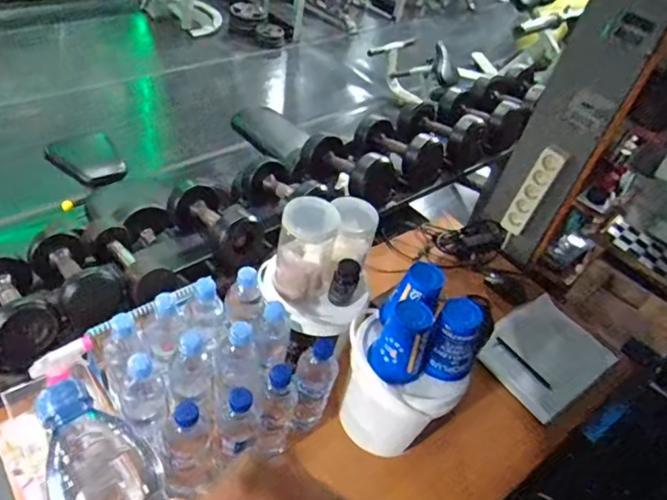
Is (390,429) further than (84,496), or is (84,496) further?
(390,429)

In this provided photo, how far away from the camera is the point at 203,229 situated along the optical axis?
3.876 feet

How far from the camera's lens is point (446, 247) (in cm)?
150.3

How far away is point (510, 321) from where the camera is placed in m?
1.28

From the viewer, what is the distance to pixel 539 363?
1.23 m

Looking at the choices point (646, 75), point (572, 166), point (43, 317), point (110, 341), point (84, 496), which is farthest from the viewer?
point (572, 166)

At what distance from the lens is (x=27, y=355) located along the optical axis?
0.84 metres

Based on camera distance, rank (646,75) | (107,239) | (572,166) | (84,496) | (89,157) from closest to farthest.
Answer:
(84,496)
(107,239)
(646,75)
(572,166)
(89,157)

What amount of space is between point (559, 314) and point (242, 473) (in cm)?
124.6

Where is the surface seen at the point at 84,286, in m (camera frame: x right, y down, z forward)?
(-0.450, 0.066, 0.898)

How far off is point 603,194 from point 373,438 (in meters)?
0.94

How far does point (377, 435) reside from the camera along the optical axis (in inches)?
35.41

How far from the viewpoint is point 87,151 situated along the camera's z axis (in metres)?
2.13

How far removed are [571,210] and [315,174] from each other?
0.74m

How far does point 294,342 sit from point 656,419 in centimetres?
87.0

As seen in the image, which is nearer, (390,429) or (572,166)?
(390,429)

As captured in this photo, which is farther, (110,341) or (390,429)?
(390,429)

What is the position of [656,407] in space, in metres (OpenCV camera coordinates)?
(0.732, 0.358, 1.198)

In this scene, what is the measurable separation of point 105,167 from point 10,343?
57.71 inches

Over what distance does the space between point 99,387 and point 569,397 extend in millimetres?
997

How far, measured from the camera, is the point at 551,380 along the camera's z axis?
3.935 feet

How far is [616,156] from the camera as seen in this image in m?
1.43

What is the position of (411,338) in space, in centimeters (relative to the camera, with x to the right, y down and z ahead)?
(11.5, 13.2, 76.8)
